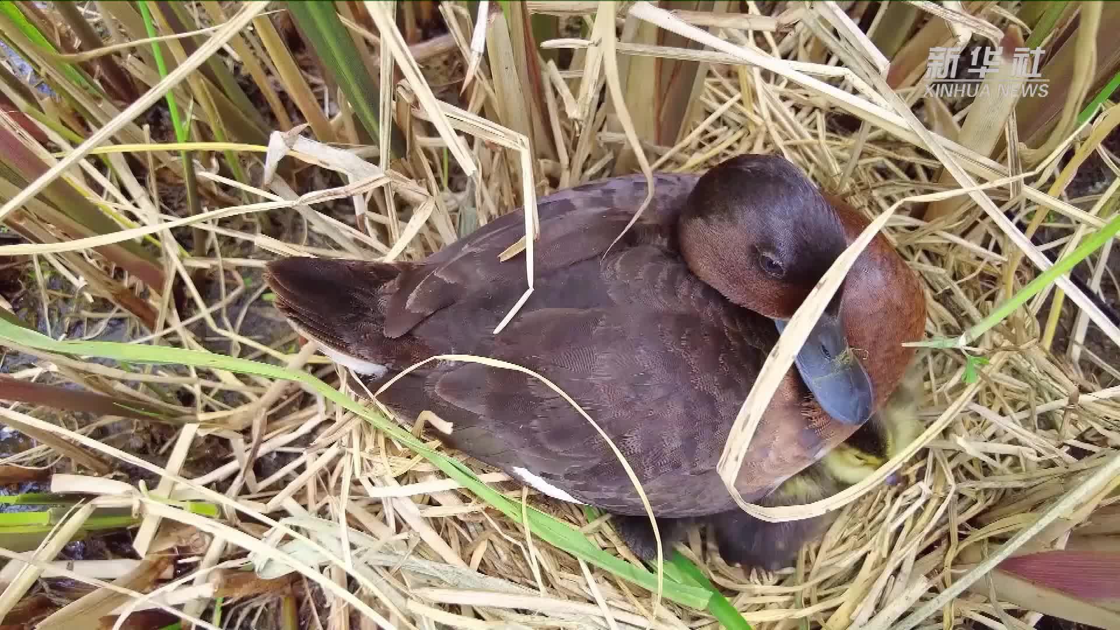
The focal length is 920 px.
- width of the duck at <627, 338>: 158 mm
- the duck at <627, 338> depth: 391 mm
